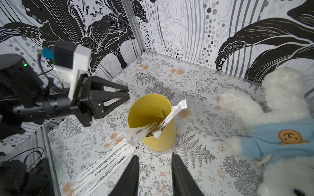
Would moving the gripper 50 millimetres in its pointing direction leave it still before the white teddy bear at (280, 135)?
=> yes
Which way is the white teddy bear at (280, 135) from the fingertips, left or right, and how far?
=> right: 0.263 metres
